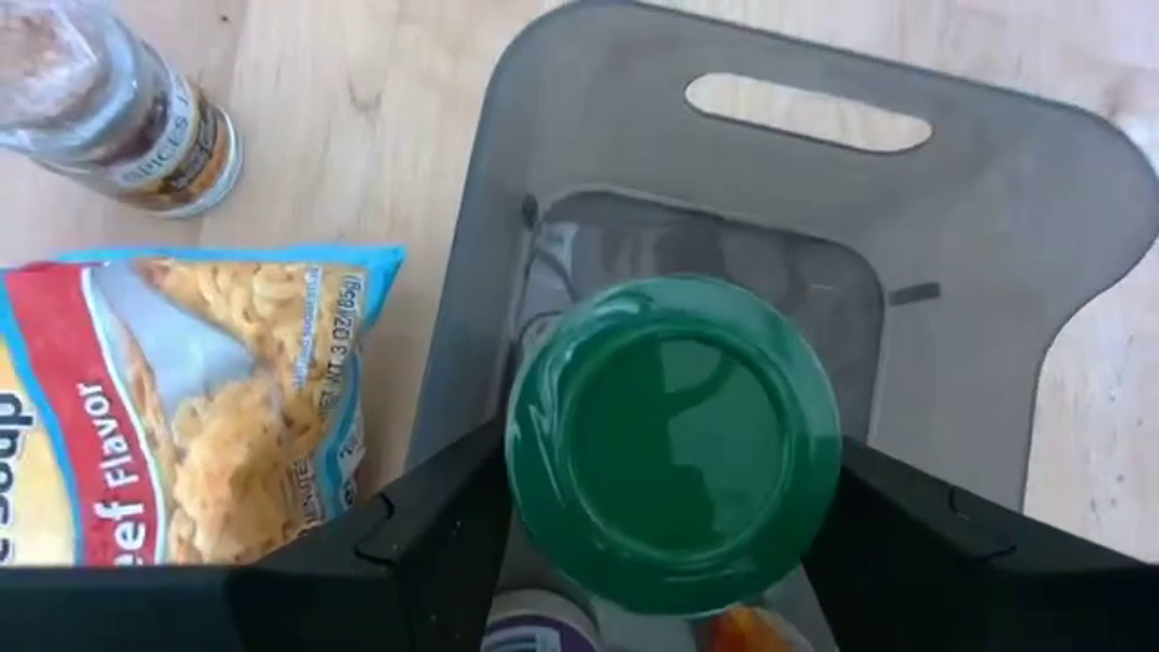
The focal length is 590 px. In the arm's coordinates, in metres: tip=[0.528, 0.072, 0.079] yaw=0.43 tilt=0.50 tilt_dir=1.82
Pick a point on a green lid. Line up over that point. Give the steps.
Green lid: at (674, 444)
Spot straight below the gripper: (638, 434)
Error right in the picture ~ -0.001 m
Error up in the picture ~ 0.000 m
Picture right, in the arm's axes = (cos(yaw), sin(yaw)) = (cos(0.43), sin(0.43)) = (0.909, 0.417)
Picture up, in the arm's axes = (-sin(yaw), cos(yaw)) = (-0.417, 0.909)
Move = error right * picture right + error up * picture up = -0.001 * (0.909, 0.417) + 0.000 * (-0.417, 0.909) = (-0.001, 0.000) m
New position = tip + move = (0.528, 0.072) + (-0.001, 0.000) = (0.527, 0.072) m
Length of the move = sqrt((-0.001)**2 + 0.000**2) = 0.001 m
Already lined up (within 0.02 m)? 0.001 < 0.02, so yes
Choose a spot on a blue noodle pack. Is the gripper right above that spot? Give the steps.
Blue noodle pack: at (181, 417)
Spot straight below the gripper: (638, 434)
Error right in the picture ~ -0.096 m
Error up in the picture ~ 0.002 m
Picture right, in the arm's axes = (cos(yaw), sin(yaw)) = (cos(0.43), sin(0.43)) = (0.909, 0.417)
Picture up, in the arm's axes = (-sin(yaw), cos(yaw)) = (-0.417, 0.909)
Move = error right * picture right + error up * picture up = -0.096 * (0.909, 0.417) + 0.002 * (-0.417, 0.909) = (-0.088, -0.038) m
New position = tip + move = (0.528, 0.072) + (-0.088, -0.038) = (0.440, 0.034) m
Length of the move = sqrt((-0.088)**2 + (-0.038)**2) = 0.096 m
Lined up (within 0.02 m)? 0.096 >= 0.02, so no
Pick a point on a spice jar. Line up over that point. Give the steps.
Spice jar: at (125, 118)
Spot straight below the gripper: (638, 434)
Error right in the picture ~ -0.116 m
Error up in the picture ~ 0.072 m
Picture right, in the arm's axes = (cos(yaw), sin(yaw)) = (cos(0.43), sin(0.43)) = (0.909, 0.417)
Picture up, in the arm's axes = (-sin(yaw), cos(yaw)) = (-0.417, 0.909)
Move = error right * picture right + error up * picture up = -0.116 * (0.909, 0.417) + 0.072 * (-0.417, 0.909) = (-0.135, 0.017) m
New position = tip + move = (0.528, 0.072) + (-0.135, 0.017) = (0.393, 0.089) m
Length of the move = sqrt((-0.135)**2 + 0.017**2) = 0.136 m
Already lined up (within 0.02 m)? 0.136 >= 0.02, so no
